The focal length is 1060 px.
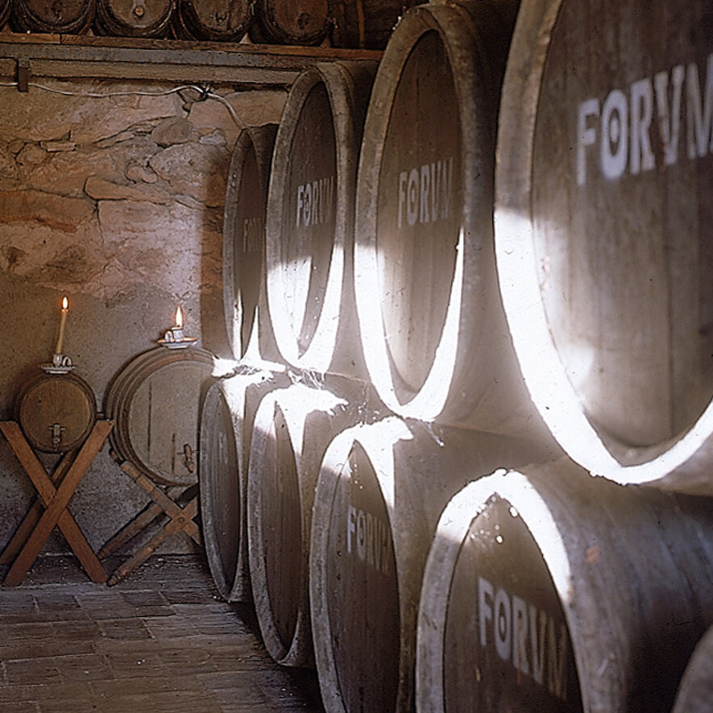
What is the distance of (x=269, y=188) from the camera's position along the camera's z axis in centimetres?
355

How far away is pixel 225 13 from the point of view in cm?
476

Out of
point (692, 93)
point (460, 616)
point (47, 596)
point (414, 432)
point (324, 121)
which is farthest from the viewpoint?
point (47, 596)

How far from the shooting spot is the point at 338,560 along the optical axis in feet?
8.55

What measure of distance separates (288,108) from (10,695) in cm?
202

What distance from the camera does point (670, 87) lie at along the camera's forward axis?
4.09ft

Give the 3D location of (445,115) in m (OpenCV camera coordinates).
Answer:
(0.17, -0.47, 2.06)

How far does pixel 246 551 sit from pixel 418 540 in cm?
204

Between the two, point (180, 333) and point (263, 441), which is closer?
point (263, 441)

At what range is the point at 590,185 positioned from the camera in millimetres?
1435

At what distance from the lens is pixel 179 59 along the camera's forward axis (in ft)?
15.6

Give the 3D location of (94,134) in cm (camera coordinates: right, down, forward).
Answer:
(-125, -106, 502)

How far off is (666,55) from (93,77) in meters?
4.17

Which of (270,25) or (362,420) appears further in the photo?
(270,25)

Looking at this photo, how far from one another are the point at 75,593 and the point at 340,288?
8.14 feet

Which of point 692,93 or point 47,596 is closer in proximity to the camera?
point 692,93

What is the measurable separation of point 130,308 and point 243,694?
92.7 inches

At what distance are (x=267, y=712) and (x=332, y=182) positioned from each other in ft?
5.07

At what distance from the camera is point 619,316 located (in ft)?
4.45

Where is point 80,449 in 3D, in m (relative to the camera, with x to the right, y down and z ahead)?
(-1.26, 0.43, 4.84)

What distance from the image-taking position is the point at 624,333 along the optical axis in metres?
1.34

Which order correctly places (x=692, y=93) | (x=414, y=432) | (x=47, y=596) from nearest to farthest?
(x=692, y=93) → (x=414, y=432) → (x=47, y=596)

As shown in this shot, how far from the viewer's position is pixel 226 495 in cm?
442
